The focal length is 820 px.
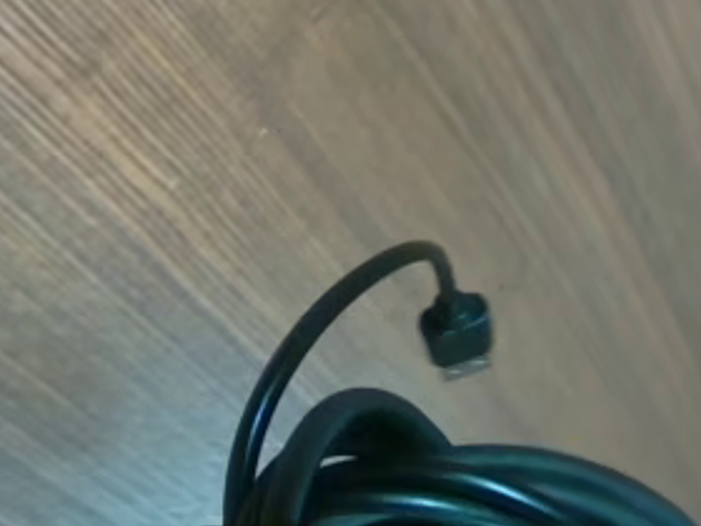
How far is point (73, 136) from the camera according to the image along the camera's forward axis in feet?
0.669

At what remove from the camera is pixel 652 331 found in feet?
1.261

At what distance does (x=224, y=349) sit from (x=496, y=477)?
0.473 ft

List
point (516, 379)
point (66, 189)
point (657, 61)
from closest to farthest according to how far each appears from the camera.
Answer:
point (66, 189) → point (516, 379) → point (657, 61)

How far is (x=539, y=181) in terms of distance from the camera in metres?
0.320

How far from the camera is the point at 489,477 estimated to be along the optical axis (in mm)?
109

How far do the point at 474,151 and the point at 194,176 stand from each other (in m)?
0.112

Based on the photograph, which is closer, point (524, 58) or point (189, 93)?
point (189, 93)

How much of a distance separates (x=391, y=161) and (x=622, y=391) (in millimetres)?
175

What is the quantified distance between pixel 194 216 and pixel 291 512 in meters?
0.150

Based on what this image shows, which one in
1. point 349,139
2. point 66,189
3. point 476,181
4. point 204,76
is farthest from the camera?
point 476,181

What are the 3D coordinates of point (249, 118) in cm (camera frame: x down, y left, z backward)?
(-4.2, 3.0, -23.6)

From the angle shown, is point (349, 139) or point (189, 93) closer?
point (189, 93)

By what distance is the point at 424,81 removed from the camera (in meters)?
0.276

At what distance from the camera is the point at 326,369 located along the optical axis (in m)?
0.268

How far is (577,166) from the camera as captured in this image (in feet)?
1.093

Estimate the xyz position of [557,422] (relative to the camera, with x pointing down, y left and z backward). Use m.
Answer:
(0.067, -0.086, -0.350)

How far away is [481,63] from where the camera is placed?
0.958 feet

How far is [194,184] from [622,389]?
23.5 centimetres

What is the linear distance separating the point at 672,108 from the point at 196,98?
0.758ft

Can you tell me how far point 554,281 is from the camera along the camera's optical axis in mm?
335

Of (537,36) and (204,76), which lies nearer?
(204,76)

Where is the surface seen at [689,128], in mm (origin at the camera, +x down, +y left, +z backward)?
(-59, -149, -378)
